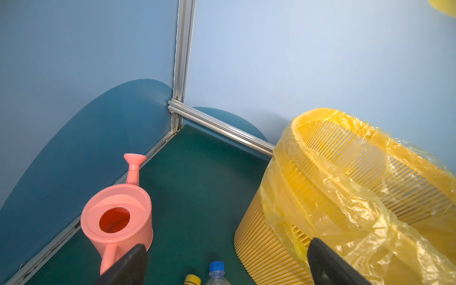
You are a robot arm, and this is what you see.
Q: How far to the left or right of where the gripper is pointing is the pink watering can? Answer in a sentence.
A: It's 174 millimeters to the left.
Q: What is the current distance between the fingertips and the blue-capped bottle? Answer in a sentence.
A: I'd put it at 269 millimeters.
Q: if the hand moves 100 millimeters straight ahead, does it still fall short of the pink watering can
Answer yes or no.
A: yes
